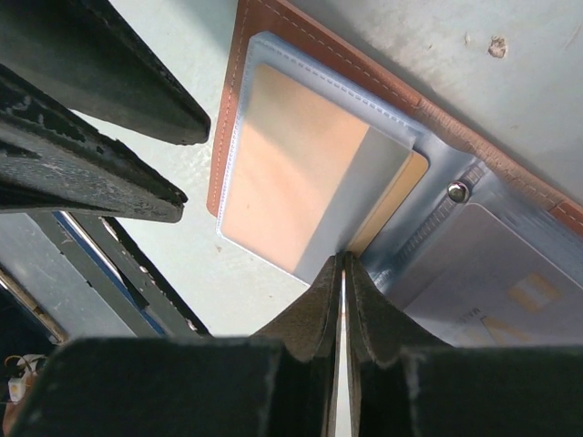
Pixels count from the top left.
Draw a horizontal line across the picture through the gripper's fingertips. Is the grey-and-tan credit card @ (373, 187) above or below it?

Above

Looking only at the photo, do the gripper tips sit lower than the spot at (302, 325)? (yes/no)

No

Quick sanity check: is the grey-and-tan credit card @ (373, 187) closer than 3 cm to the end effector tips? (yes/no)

No

